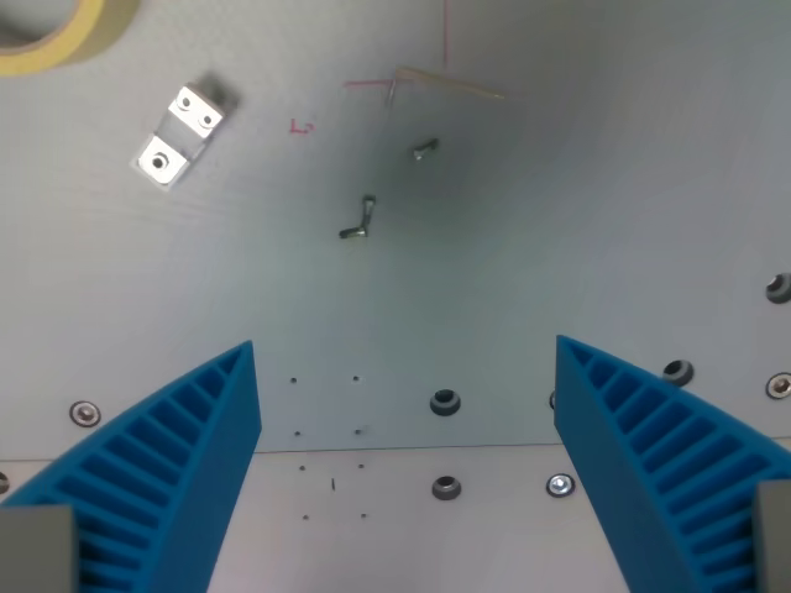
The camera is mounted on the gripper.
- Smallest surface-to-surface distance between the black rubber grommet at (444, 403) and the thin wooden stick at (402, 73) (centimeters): 16.8 centimeters
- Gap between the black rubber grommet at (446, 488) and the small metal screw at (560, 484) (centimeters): 5.4 centimeters
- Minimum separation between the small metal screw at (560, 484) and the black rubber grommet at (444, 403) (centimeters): 7.7 centimeters
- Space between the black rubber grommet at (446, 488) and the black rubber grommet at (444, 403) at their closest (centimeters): 4.3 centimeters
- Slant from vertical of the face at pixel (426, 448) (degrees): 90 deg
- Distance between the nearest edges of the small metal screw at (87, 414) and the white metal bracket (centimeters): 14.8 centimeters
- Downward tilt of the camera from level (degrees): 68 deg
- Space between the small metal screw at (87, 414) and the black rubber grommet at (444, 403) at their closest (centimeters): 19.5 centimeters
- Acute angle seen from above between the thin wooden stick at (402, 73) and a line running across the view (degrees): 12 deg
